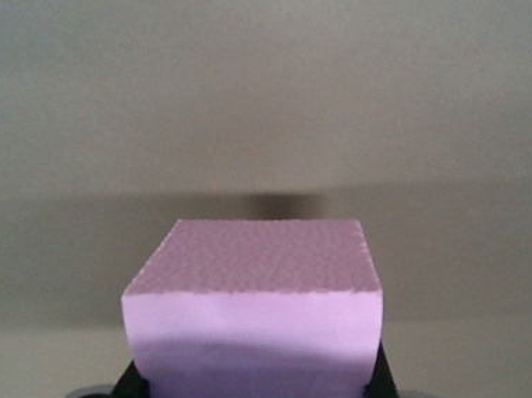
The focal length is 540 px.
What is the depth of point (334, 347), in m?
0.12
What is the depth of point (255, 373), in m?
0.12
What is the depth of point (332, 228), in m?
0.16
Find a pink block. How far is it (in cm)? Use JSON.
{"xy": [252, 316], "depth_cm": 11.8}
